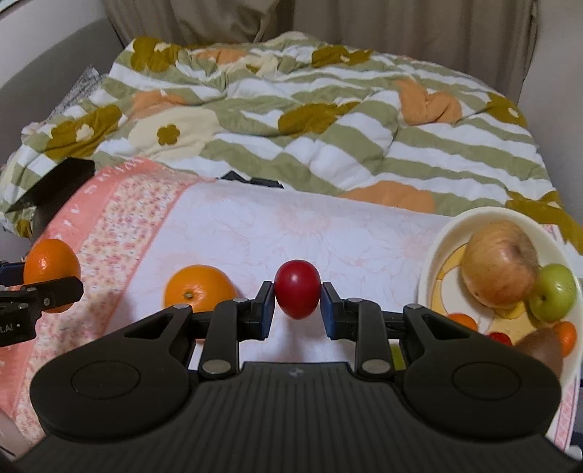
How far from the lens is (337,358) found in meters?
0.186

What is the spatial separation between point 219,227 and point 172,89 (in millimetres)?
755

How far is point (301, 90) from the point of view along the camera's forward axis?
2.473ft

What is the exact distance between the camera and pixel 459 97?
2.201ft

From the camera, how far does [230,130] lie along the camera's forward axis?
0.653 metres

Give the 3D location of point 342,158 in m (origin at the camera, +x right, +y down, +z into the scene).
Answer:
(0.093, -0.129, 0.519)

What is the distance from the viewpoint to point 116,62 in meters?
0.793

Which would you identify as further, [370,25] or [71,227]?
[370,25]

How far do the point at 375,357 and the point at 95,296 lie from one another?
287 millimetres

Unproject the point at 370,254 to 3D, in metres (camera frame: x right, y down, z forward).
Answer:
(0.068, 0.028, 0.236)

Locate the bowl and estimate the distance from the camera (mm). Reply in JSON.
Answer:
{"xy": [434, 277], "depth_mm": 202}

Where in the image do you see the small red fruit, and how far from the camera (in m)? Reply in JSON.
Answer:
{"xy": [297, 288], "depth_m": 0.131}

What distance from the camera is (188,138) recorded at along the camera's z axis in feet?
2.150

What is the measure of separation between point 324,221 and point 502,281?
0.554 feet

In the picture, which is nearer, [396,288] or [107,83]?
[396,288]

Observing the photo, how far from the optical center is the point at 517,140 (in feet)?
1.857

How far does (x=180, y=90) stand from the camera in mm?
768

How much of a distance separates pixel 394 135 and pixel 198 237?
547 mm

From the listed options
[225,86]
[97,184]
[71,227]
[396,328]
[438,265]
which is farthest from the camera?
[225,86]
